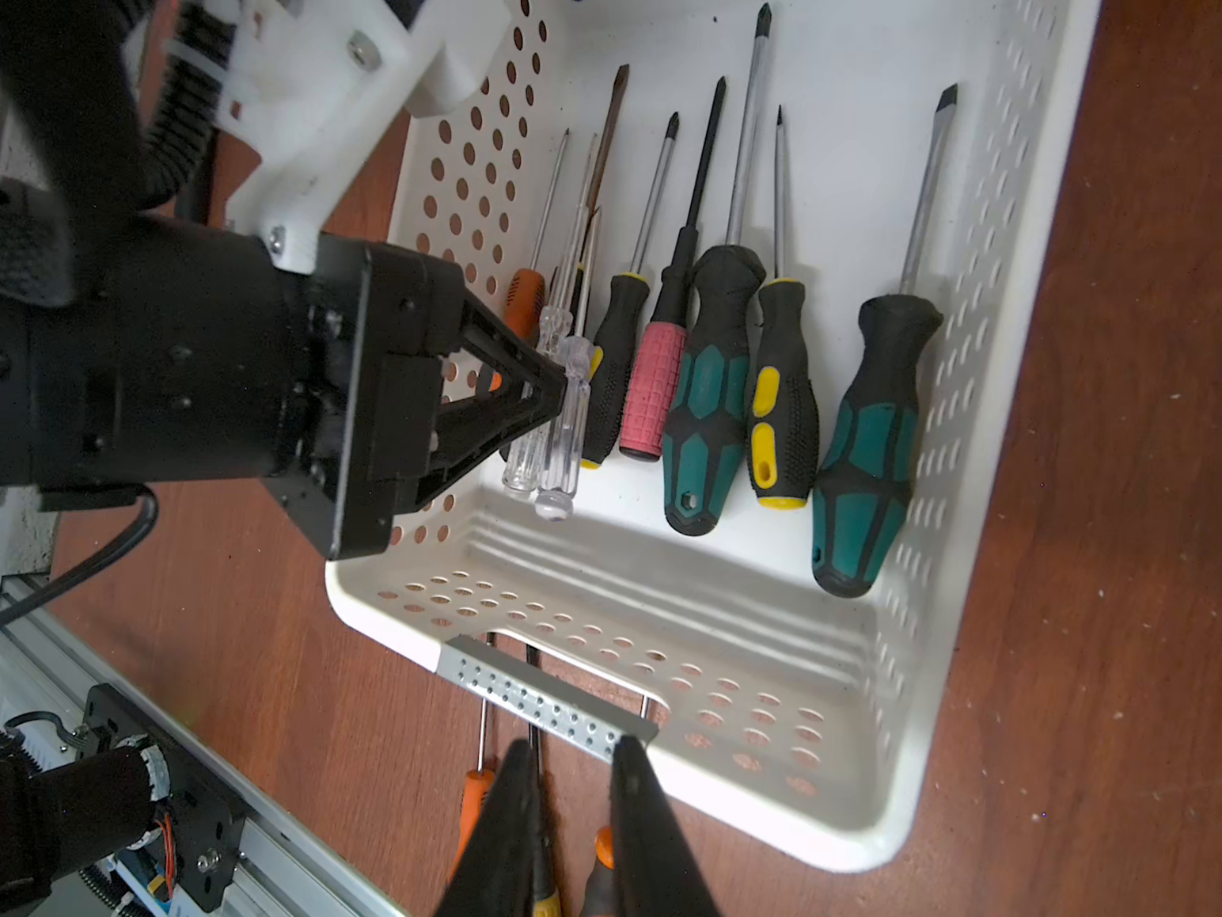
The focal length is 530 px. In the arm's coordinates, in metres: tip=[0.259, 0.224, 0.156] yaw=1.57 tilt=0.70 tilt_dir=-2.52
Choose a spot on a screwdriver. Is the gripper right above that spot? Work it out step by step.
Screwdriver: pixel (706, 420)
Where the gripper would land: (724, 619)
Error right in the picture ≈ 0.001 m
Error up in the picture ≈ 0.075 m
Picture right, in the arm's axes = (cos(yaw), sin(yaw)) = (cos(1.57), sin(1.57)) = (0.001, 1.000)
Picture up, in the arm's axes = (-sin(yaw), cos(yaw)) = (-1.000, 0.001)
Move = error right * picture right + error up * picture up = 0.001 * (0.001, 1.000) + 0.075 * (-1.000, 0.001) = (-0.075, 0.001) m
New position = tip + move = (0.259, 0.224) + (-0.075, 0.001) = (0.184, 0.225) m
Length of the move = sqrt((-0.075)^2 + 0.001^2) = 0.075 m
Lined up (within 0.02 m)? 0.075 >= 0.02, so no
